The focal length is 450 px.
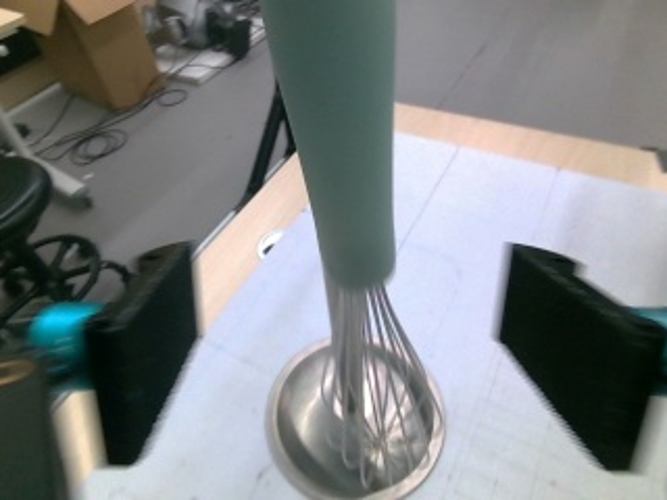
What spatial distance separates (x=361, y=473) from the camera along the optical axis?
1.118ft

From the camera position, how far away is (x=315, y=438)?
14.42 inches

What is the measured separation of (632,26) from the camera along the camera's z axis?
2.179 metres

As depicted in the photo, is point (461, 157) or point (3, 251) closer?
point (461, 157)

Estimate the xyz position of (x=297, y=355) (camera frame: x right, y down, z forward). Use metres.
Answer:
(-0.034, 0.098, 0.420)

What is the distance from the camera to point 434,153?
24.14 inches

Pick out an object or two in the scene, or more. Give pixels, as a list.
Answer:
- whisk handle [336,157]

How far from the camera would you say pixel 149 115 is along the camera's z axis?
196.0cm

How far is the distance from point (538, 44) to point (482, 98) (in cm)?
54.1

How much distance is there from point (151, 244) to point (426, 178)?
1.110 m

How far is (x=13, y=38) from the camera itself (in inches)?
79.34

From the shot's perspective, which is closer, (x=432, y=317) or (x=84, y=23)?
(x=432, y=317)

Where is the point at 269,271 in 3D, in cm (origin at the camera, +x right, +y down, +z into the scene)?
(-7.0, 2.4, 49.3)

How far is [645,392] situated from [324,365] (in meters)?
0.350

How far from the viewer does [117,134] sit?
6.158 ft

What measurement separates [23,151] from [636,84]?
7.719ft

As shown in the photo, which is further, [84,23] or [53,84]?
[53,84]

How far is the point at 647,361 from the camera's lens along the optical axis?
69 mm
